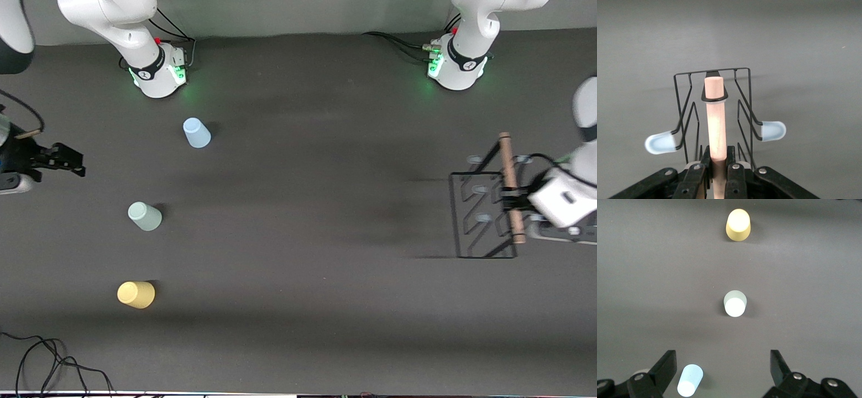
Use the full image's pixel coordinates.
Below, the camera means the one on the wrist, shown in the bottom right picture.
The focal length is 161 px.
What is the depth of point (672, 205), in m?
0.487
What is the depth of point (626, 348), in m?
0.581
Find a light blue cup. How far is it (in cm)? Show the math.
Location: (690, 380)
Endpoints: (680, 376), (698, 385)
Size in pixels = sqrt((698 - 680)**2 + (385 - 376)**2) = 20 px
Actual size ~ 6.7 cm
Distance = focal length * actual size / size in pixels = 161 * 6.7 / 20 = 53.9 cm
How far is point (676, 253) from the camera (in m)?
0.514
